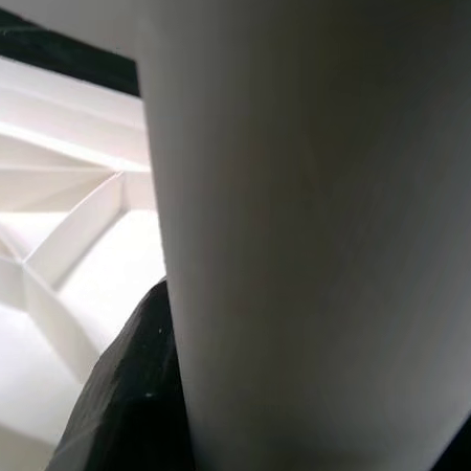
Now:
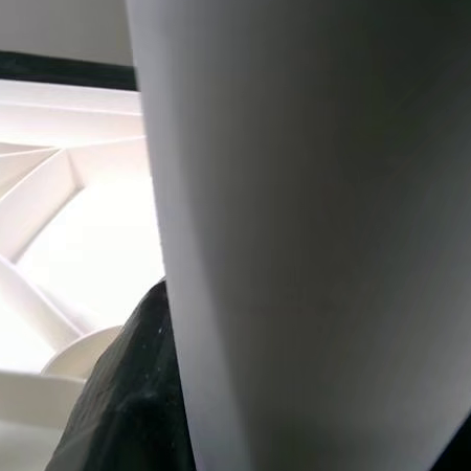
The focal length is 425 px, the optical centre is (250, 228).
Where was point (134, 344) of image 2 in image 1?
on the gripper
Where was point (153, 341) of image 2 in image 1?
on the gripper
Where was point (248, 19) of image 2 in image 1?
out of view
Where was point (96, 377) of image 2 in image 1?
on the gripper
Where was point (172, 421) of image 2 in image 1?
on the gripper
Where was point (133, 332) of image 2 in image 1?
on the gripper
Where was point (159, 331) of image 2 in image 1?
on the gripper
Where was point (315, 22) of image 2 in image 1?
out of view
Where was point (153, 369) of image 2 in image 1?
on the gripper
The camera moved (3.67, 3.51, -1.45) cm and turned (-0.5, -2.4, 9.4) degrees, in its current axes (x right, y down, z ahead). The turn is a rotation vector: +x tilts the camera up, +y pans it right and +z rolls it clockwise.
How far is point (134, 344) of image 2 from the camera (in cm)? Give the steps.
Match in image 1: it moves with the camera, so can't triangulate
Estimated depth ≈ 6.3 cm
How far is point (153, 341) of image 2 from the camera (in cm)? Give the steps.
Match in image 1: it moves with the camera, so can't triangulate
Estimated depth ≈ 6.4 cm
